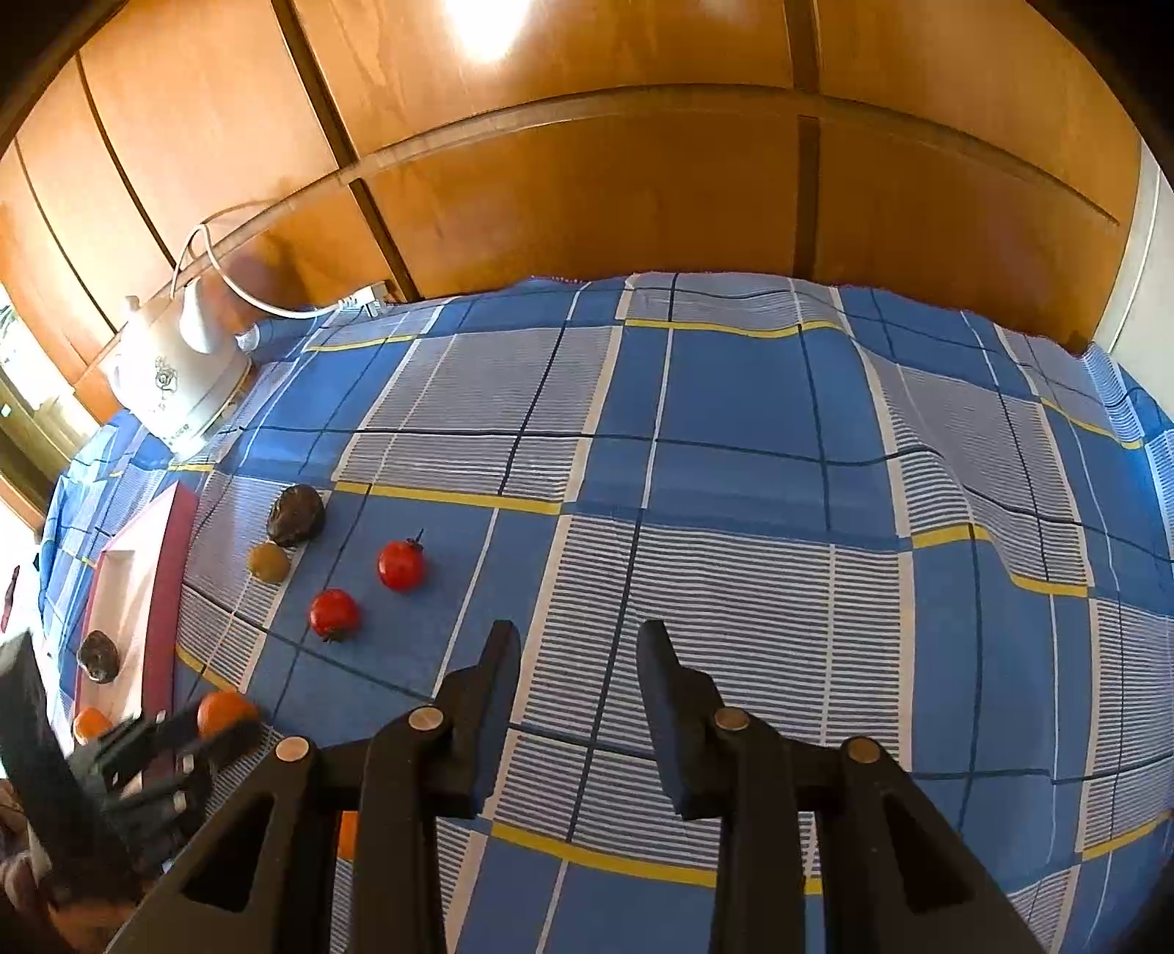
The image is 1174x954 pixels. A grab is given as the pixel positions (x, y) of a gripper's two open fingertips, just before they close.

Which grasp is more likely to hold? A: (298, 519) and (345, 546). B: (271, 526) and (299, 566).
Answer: B

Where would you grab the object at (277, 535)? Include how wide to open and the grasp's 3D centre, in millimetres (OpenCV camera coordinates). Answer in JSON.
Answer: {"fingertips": [[278, 603], [322, 480]], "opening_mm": 90, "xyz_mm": [-177, 17, 248]}

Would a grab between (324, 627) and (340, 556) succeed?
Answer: No

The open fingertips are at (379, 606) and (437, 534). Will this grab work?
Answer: Yes

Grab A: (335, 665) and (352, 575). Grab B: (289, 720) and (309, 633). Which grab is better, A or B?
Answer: A

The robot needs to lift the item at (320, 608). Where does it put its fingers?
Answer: [[321, 659], [361, 580]]

